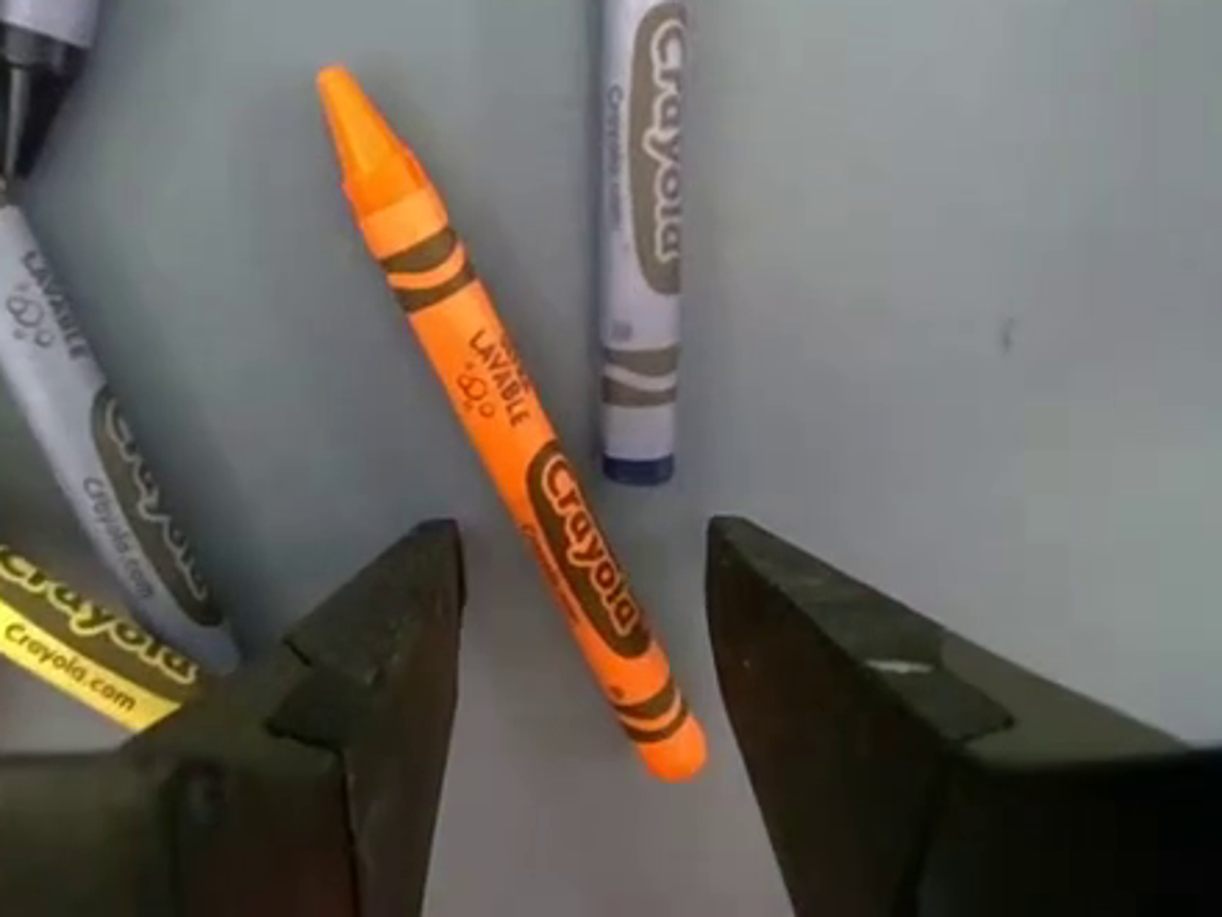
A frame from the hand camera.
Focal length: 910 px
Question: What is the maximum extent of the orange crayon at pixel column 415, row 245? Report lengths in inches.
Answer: 3.6 inches

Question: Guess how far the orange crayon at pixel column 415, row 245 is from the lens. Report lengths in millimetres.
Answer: 90 millimetres

